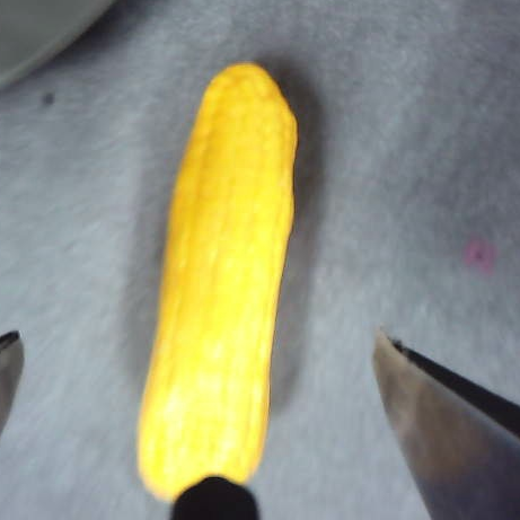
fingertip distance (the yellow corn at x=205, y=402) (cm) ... 3.0
